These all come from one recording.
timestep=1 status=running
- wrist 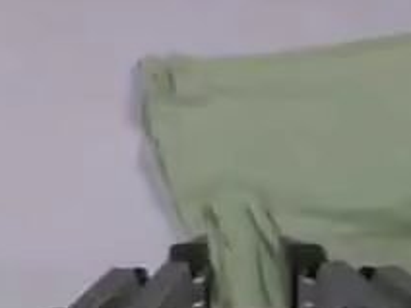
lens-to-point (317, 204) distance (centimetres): 34.9
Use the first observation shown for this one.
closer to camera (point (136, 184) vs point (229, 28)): point (136, 184)
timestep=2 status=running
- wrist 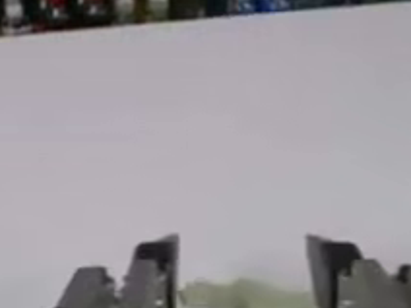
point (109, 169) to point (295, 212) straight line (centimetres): 11.5
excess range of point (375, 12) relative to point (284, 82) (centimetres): 12.2
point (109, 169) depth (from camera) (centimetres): 39.1
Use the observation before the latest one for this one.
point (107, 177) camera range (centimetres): 37.9
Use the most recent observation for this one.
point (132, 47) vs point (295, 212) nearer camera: point (295, 212)
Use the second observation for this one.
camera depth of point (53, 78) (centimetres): 49.2
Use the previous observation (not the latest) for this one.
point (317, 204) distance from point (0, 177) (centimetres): 18.3
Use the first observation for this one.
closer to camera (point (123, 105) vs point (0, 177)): point (0, 177)
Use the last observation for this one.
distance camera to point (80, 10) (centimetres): 128.0
